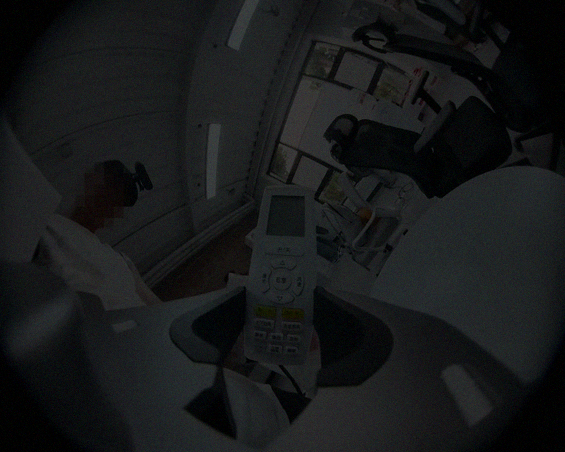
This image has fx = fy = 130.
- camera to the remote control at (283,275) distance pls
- The depth is 9 cm.
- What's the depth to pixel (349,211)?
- Close to 101 cm.
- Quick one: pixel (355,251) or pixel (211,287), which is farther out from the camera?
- Pixel (211,287) is the more distant one.
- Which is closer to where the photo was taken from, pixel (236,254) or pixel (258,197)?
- Pixel (236,254) is closest.
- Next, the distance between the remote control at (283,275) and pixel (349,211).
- The distance is about 108 cm.
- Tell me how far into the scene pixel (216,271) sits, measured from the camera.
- Pixel (216,271) sits about 254 cm away.
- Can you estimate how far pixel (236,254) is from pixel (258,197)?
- That's roughly 199 cm.
